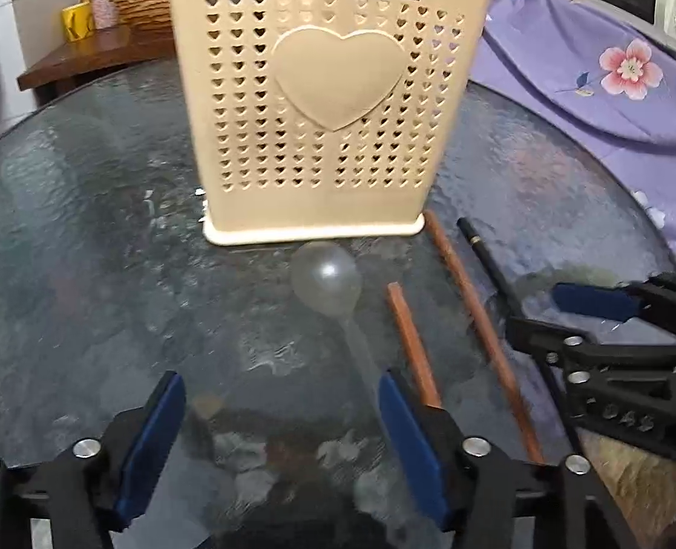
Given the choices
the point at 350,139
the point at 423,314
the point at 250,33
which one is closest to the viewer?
the point at 250,33

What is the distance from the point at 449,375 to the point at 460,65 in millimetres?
143

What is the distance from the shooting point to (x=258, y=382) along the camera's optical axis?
0.498 ft

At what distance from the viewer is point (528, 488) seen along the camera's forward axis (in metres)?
0.067

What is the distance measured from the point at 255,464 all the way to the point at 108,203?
7.91 inches

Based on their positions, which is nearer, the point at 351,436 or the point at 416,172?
the point at 351,436

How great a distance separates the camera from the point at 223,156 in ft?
0.529

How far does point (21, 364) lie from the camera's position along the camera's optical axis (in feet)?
0.434

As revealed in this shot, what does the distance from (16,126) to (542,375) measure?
57.5cm

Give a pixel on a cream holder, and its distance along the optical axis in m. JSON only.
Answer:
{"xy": [321, 95], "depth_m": 0.146}

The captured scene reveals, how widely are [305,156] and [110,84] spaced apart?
0.414 meters

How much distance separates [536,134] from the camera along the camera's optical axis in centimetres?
39.5

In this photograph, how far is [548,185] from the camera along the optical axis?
0.309 meters

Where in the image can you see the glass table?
(43, 234)

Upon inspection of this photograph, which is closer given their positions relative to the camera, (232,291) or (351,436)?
(351,436)

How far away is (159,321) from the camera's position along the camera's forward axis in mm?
164

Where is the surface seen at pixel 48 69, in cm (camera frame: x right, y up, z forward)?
(-57.7, 43.8, 50.3)

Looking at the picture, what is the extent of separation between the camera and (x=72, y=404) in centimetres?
12.7

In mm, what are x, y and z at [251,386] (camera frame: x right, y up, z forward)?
(-36, -48, 150)
